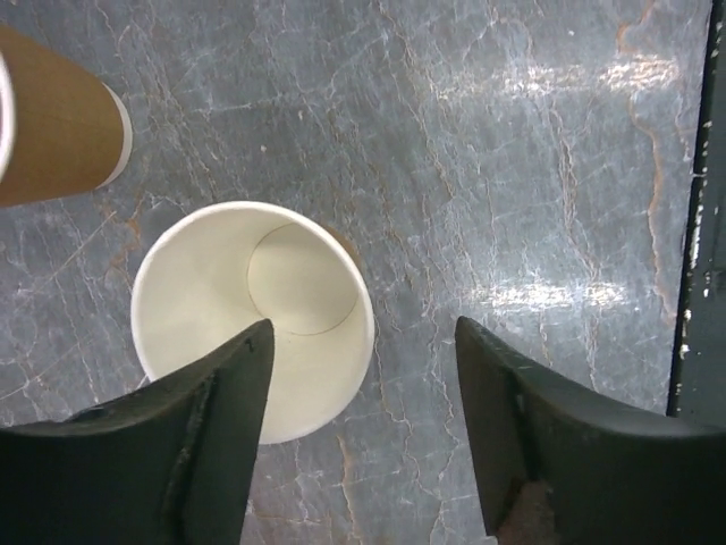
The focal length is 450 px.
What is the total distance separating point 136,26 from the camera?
228 mm

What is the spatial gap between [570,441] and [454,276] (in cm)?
17.3

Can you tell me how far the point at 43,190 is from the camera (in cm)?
19.0

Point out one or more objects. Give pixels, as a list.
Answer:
- brown kraft cup (253, 319)

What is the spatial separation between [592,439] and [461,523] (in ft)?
0.79

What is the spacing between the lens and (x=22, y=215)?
25.2 cm

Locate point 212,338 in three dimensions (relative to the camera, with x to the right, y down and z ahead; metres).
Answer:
(-0.068, 0.028, 0.194)

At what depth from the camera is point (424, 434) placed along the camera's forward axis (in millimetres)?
257

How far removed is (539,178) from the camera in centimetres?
22.7

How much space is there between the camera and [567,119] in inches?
8.68

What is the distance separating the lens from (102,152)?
0.21 m

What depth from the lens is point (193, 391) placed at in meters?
0.09

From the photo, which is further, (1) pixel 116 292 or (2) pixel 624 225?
(1) pixel 116 292

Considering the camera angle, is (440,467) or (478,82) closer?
(478,82)

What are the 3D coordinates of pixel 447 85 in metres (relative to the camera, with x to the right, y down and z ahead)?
(0.039, -0.094, 0.222)

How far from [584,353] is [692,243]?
7.8cm

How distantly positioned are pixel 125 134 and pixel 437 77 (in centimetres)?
16.4
